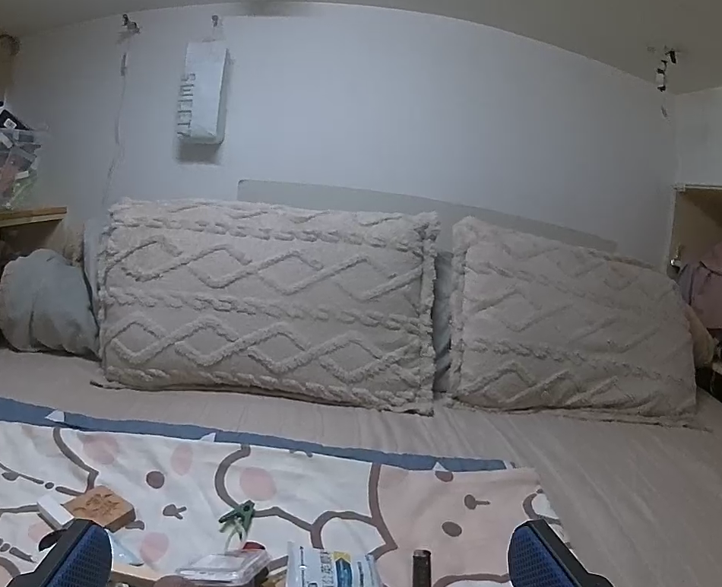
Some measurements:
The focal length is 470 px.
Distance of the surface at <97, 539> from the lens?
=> 8.5 centimeters
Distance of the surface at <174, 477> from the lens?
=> 49.4 centimeters
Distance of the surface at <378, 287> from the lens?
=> 88.7 centimeters
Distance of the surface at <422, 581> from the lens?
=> 39.5 centimeters
